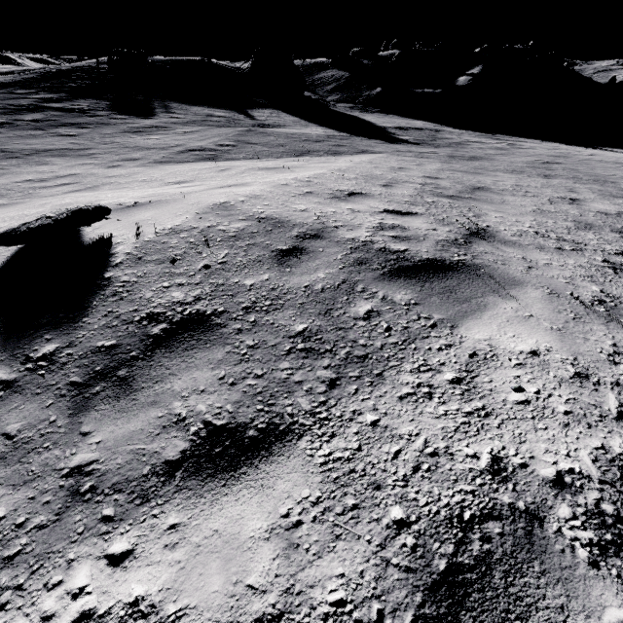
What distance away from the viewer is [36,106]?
1630 centimetres

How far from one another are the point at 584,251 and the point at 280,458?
480 centimetres

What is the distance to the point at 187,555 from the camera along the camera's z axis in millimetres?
1295

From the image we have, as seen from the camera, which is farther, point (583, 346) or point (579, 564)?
point (583, 346)

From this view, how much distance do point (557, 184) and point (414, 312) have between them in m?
10.0

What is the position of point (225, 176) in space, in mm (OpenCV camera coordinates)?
(-1980, -3099, 7160)

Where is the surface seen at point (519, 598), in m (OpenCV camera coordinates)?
(0.72, 0.99, 1.08)

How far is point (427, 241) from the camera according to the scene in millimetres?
3631

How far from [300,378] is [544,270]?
2958 mm

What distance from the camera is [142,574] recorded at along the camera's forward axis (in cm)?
125

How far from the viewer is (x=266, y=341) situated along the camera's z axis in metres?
2.29

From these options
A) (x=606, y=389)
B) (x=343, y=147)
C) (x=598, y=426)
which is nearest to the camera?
(x=598, y=426)

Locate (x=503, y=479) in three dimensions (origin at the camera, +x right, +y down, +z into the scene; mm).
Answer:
(879, 768, 1424)

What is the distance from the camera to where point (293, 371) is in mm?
2105

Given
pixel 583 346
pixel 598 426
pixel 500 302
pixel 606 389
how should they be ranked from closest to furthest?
pixel 598 426 < pixel 606 389 < pixel 583 346 < pixel 500 302

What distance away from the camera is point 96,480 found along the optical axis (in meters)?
1.57

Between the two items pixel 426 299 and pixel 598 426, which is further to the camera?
pixel 426 299

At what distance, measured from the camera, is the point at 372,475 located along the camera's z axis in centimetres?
150

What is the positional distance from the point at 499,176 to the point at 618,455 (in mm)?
10368

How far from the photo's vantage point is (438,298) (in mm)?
2740

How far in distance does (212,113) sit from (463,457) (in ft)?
69.4

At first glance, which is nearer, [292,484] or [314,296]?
[292,484]

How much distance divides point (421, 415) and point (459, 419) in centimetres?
20
